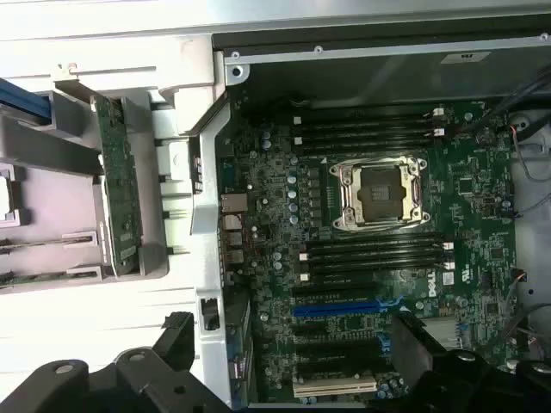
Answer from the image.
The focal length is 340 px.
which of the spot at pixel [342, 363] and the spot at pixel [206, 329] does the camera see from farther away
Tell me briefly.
The farther one is the spot at pixel [342, 363].
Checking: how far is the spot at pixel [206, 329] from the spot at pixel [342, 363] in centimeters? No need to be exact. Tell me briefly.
About 21 cm.
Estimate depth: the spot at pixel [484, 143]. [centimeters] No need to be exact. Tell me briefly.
It's about 35 cm away.
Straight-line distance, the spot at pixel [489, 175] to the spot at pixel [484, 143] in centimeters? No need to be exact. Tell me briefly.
Straight line: 3 cm.
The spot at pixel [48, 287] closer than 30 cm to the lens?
No
